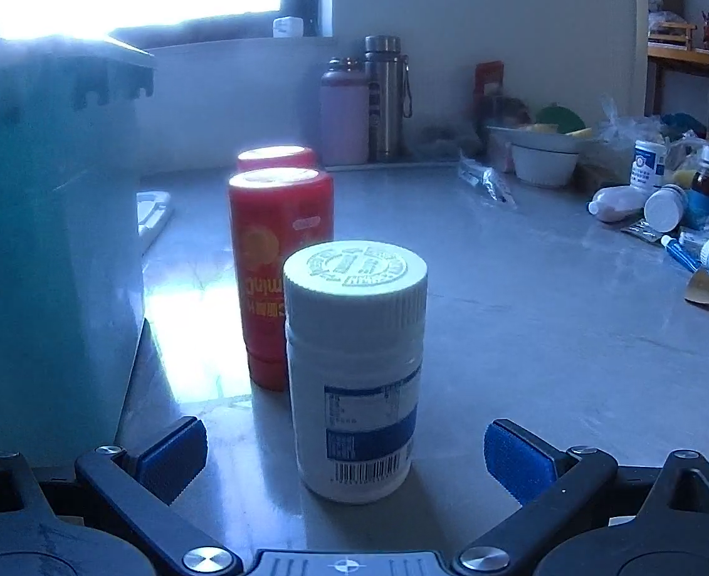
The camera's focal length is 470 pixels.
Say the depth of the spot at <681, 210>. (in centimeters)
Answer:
~47.6 centimeters.
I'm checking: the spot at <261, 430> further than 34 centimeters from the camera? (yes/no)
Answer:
No.
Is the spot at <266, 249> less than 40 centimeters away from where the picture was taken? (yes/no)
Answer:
Yes.
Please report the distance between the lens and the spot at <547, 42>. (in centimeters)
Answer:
~89.9 centimeters.
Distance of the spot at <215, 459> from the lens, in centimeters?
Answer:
~19.5 centimeters.
